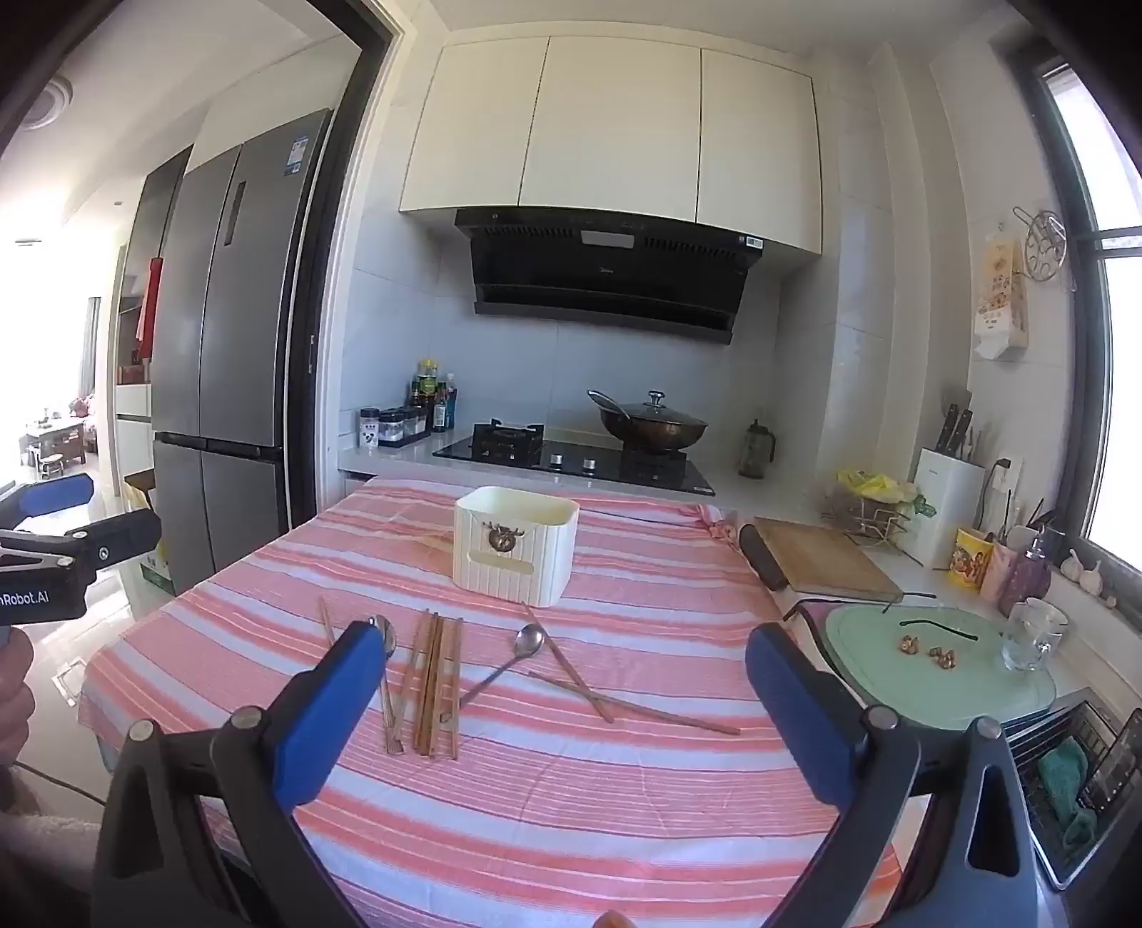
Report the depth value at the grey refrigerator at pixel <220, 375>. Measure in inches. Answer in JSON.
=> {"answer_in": 39.4}
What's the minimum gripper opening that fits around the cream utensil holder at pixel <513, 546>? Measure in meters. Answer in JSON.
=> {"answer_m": 0.165}
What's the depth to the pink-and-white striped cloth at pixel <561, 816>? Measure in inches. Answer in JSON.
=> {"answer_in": 10.7}
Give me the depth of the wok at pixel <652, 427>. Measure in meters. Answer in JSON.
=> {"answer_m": 1.121}
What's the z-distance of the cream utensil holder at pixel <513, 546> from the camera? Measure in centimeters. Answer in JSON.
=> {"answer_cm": 57.2}
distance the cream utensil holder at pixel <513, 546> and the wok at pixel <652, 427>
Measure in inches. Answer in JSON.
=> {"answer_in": 26.3}
